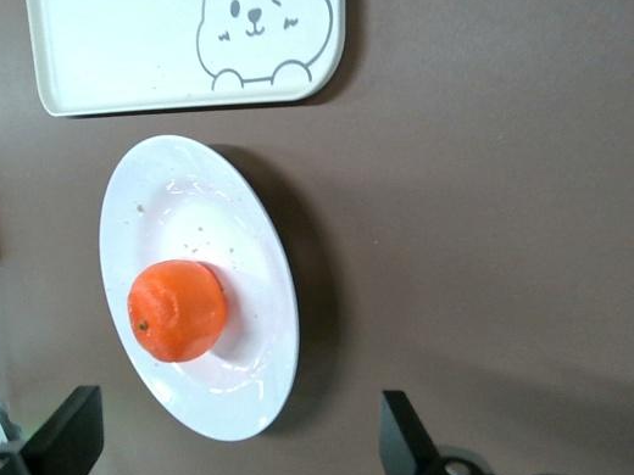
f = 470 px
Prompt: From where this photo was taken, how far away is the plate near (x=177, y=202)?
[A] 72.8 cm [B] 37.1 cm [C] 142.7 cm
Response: [B] 37.1 cm

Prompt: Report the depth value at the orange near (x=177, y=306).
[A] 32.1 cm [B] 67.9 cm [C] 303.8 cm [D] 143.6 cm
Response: [A] 32.1 cm

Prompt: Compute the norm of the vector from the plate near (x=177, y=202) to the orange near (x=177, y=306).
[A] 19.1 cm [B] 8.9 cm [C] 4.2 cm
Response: [B] 8.9 cm

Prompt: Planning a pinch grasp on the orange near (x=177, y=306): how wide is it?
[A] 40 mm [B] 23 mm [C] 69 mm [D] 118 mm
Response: [C] 69 mm

